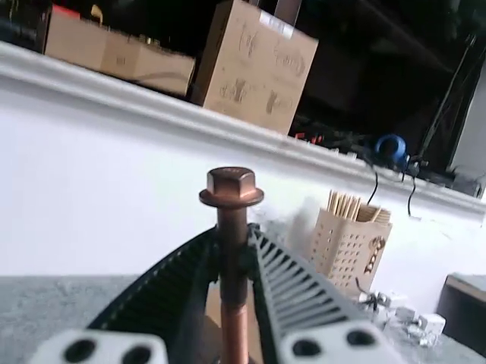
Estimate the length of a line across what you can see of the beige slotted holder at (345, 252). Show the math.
Real span: about 14.9 cm
Edge pixels: (313, 234), (380, 258)
Span in the image = sqrt((380 - 313)^2 + (258 - 234)^2) = 71 px
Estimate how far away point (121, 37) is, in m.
0.435
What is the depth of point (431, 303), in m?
1.165
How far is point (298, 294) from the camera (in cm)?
9.0
